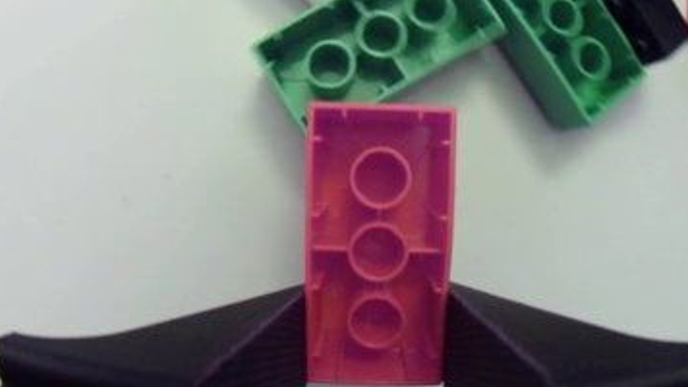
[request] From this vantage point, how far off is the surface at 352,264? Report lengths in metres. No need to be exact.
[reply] 0.09
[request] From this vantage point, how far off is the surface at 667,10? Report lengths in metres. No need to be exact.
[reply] 0.11
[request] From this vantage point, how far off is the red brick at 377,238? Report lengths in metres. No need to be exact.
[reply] 0.10
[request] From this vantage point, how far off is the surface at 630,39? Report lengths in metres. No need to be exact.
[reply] 0.11
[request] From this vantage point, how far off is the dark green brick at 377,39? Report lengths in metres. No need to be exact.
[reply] 0.12
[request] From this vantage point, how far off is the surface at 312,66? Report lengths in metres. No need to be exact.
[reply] 0.11
